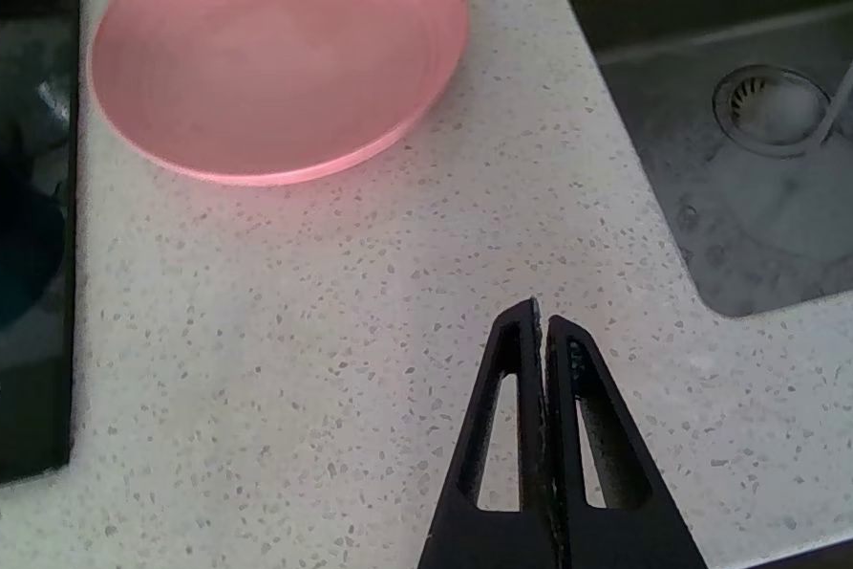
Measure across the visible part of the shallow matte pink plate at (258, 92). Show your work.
Real size: about 17.7 cm
Edge pixels: (93, 92), (440, 92)
Apparent size = 440 - 93 = 347 px
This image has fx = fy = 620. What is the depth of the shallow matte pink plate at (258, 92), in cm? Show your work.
Distance = focal length * real size / apparent size = 620 * 17.7 / 347 = 31.6 cm
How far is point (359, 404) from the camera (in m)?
0.27
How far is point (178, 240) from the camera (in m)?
0.30
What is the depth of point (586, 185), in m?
0.31
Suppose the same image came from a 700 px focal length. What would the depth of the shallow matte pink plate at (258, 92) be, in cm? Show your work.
Distance = focal length * real size / apparent size = 700 * 17.7 / 347 = 35.7 cm
